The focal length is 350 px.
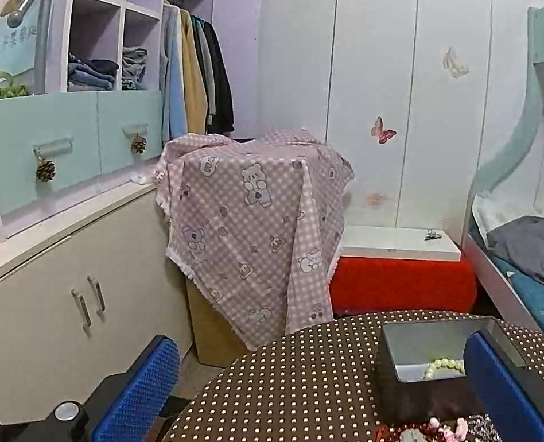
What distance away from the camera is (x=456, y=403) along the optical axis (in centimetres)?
27.0

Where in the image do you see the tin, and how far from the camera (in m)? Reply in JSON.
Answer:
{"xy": [426, 400], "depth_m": 0.270}

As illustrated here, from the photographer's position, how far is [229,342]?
1.26m

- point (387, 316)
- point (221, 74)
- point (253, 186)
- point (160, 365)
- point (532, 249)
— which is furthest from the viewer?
point (221, 74)

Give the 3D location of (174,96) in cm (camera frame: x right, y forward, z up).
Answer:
(-35.7, 117.9, 44.2)

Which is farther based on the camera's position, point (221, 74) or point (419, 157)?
point (419, 157)

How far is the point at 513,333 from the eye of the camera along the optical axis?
39.1 cm

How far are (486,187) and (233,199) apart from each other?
127.5cm

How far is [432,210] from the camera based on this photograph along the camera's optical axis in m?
1.67

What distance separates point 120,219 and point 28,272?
34.0 centimetres

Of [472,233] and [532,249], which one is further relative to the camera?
[472,233]

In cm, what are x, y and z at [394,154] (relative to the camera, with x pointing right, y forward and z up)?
(58.8, 163.1, 33.1)

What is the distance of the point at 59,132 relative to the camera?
0.72 metres

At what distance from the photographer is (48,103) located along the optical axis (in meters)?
0.67

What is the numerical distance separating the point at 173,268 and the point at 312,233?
495 mm

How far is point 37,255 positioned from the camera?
1.924 ft

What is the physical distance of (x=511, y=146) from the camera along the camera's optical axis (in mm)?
1460

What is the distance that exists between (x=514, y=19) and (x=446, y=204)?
42.38 inches
